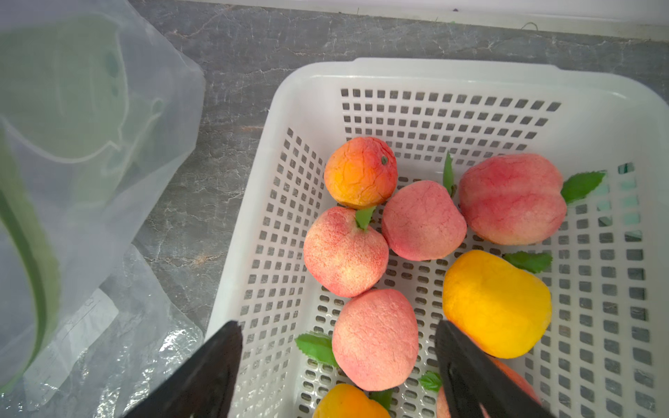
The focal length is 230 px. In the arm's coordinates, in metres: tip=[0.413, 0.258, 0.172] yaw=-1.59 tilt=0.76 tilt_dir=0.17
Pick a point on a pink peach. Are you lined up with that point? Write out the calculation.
Pink peach: at (374, 340)
Going straight down, the gripper lands at: (357, 308)
Offset right in the picture: about 0.012 m
Offset up in the picture: about -0.019 m
Picture right, in the arm's axes = (cos(yaw), sin(yaw)) = (cos(-1.59), sin(-1.59)) = (-0.019, -1.000)
Picture up, in the arm's axes = (-sin(yaw), cos(yaw)) = (1.000, -0.019)
Move = offset right * picture right + offset up * picture up = 0.012 * (-0.019, -1.000) + (-0.019) * (1.000, -0.019) = (-0.019, -0.012) m
Goal = tip + move = (0.413, 0.258) + (-0.019, -0.012) = (0.394, 0.246) m
Length of the move = sqrt((-0.019)^2 + (-0.012)^2) = 0.022 m
Lined up (within 0.02 m)? 0.022 >= 0.02, so no
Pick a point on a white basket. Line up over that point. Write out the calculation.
White basket: at (398, 72)
Going straight down, the gripper lands at: (357, 308)
Offset right in the picture: about 0.037 m
Offset up in the picture: about 0.163 m
Picture right, in the arm's axes = (cos(yaw), sin(yaw)) = (cos(-1.59), sin(-1.59)) = (-0.019, -1.000)
Picture up, in the arm's axes = (-sin(yaw), cos(yaw)) = (1.000, -0.019)
Move = offset right * picture right + offset up * picture up = 0.037 * (-0.019, -1.000) + 0.163 * (1.000, -0.019) = (0.162, -0.040) m
Goal = tip + move = (0.413, 0.258) + (0.162, -0.040) = (0.575, 0.218) m
Length of the move = sqrt(0.162^2 + (-0.040)^2) = 0.167 m
Already lined up (within 0.02 m)? 0.167 >= 0.02, so no
